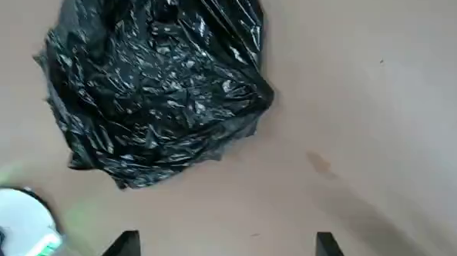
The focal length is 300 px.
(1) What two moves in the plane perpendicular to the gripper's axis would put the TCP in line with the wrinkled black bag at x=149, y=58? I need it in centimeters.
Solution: You'd move 14.7 cm left and 13.6 cm up.
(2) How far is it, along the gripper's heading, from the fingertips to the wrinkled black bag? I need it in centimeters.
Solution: It's 32.3 cm.
